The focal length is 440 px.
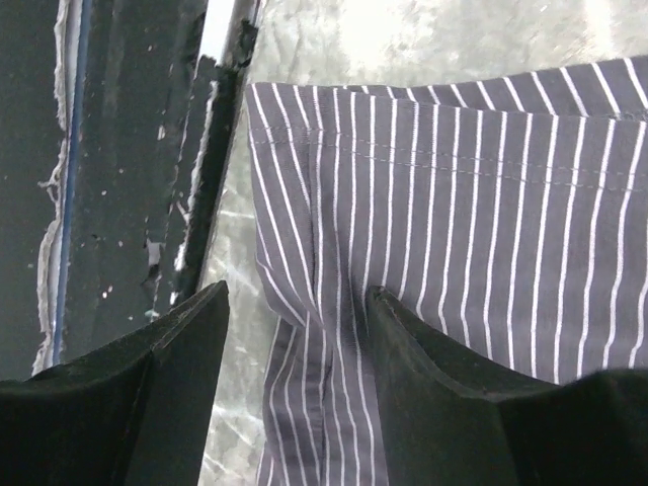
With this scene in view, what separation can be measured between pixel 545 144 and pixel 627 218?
2.9 cm

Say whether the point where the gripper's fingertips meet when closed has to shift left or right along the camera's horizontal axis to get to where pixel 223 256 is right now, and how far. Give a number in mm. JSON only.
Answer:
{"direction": "left", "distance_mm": 30}

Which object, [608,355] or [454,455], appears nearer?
[454,455]

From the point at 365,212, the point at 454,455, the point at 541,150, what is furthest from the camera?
the point at 365,212

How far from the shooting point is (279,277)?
0.158 meters

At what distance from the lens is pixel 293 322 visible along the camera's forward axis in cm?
16.3

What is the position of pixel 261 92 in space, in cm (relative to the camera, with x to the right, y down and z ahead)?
(-2.1, -5.0, 14.5)

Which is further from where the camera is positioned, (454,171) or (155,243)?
(155,243)

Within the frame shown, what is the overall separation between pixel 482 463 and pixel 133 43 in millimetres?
172

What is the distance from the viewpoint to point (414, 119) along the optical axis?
13.2cm

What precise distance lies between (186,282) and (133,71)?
0.279ft

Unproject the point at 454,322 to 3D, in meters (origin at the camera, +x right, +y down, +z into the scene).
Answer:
(0.042, 0.026, 0.142)

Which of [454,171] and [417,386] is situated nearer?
[417,386]

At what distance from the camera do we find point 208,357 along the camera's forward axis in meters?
0.121

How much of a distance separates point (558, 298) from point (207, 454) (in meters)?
0.165

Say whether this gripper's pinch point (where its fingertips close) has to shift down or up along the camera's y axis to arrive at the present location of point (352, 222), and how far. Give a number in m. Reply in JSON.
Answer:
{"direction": "up", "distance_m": 0.025}

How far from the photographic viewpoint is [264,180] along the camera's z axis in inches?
5.94

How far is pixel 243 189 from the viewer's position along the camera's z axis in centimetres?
16.2

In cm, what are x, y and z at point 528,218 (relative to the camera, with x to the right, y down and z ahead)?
(5.9, -0.7, 12.8)

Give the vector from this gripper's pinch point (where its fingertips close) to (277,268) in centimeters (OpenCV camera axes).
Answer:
(-0.7, -0.9, 0.8)

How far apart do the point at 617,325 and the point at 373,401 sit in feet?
0.263

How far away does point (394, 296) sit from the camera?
0.147 meters

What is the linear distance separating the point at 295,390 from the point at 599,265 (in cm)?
11.0

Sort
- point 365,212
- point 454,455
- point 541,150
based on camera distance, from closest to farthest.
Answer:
1. point 454,455
2. point 541,150
3. point 365,212

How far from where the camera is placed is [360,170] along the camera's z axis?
14.1 cm

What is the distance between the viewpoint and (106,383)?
0.223 ft

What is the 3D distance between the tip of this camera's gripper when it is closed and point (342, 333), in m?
0.022
